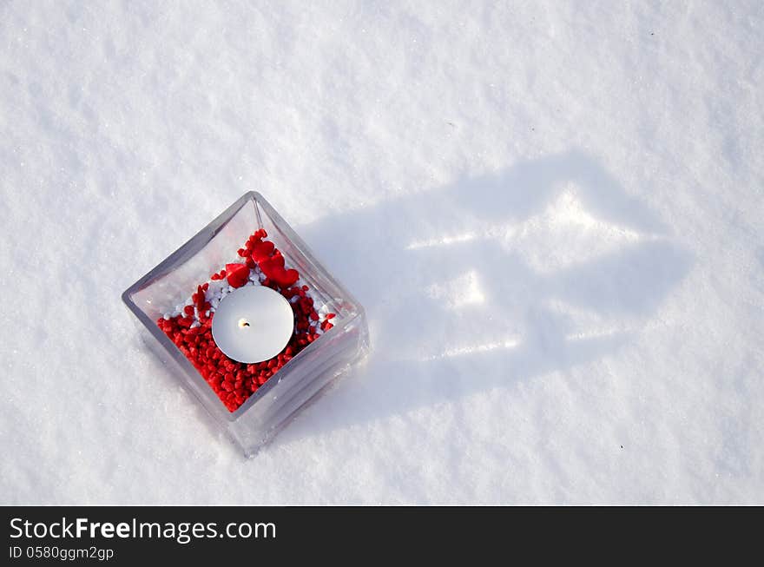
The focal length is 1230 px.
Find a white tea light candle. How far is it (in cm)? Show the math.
Pixel: (253, 324)
Opposite edges: (214, 339), (291, 308)
Span in pixels = √((291 - 214)² + (339 - 308)²) = 83 px
Real span ≈ 3.7 cm
Depth = focal length · real span / span in pixels = 1230 · 3.7 / 83 = 54.8 cm
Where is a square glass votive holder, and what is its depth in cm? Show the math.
Pixel: (294, 371)
Opposite edges: (190, 240), (312, 399)
Span in pixels = √((312 - 190)² + (399 - 240)²) = 200 px
Real span ≈ 9.0 cm
Depth = focal length · real span / span in pixels = 1230 · 9.0 / 200 = 55.4 cm
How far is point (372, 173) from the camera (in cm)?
60.6
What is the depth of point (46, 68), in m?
0.62
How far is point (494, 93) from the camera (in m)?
0.62
